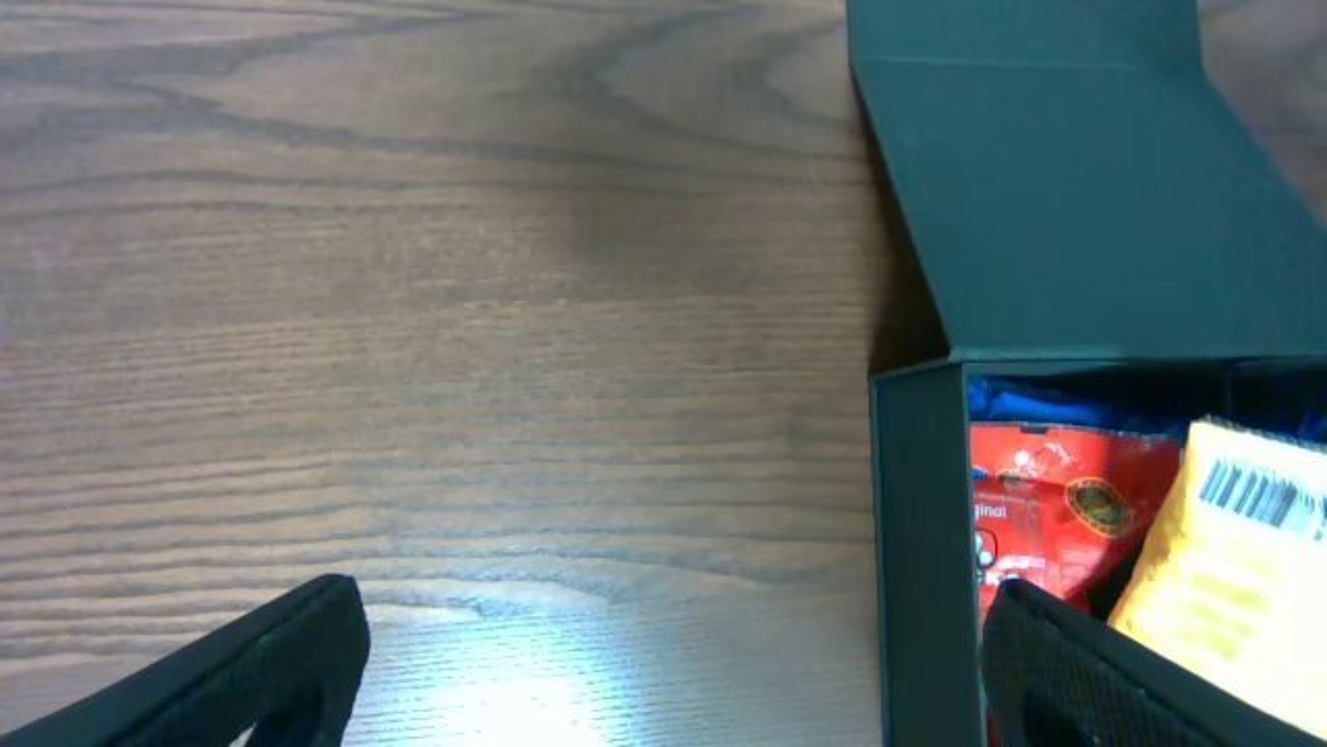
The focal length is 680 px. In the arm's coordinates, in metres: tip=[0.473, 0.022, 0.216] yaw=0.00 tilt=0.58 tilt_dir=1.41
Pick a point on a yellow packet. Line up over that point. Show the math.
Yellow packet: pixel (1224, 602)
Spot straight below the gripper: (614, 502)
Offset right in the picture ≈ 0.244 m
Offset up in the picture ≈ -0.034 m
Picture right, in the arm's axes = (cos(yaw), sin(yaw)) = (cos(0.00), sin(0.00)) = (1.000, 0.000)
Picture up, in the arm's axes = (-sin(yaw), cos(yaw)) = (0.000, 1.000)
Move = offset right × picture right + offset up × picture up = 0.244 × (1.000, 0.000) + (-0.034) × (0.000, 1.000) = (0.244, -0.034) m
New position = tip + move = (0.473, 0.022) + (0.244, -0.034) = (0.717, -0.012) m
Distance to move = √(0.244² + (-0.034)²) = 0.246 m
Lined up before moving (within 0.02 m)? 0.246 ≥ 0.02, so no
